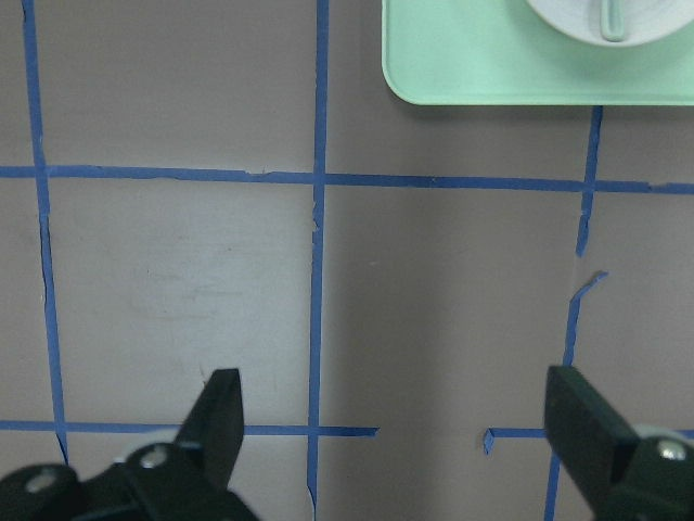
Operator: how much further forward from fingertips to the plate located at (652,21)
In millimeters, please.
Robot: The plate located at (652,21) is 297 mm ahead.
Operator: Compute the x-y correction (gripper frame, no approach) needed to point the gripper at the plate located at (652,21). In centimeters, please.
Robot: You'd move 22.2 cm to the right and 17.5 cm up.
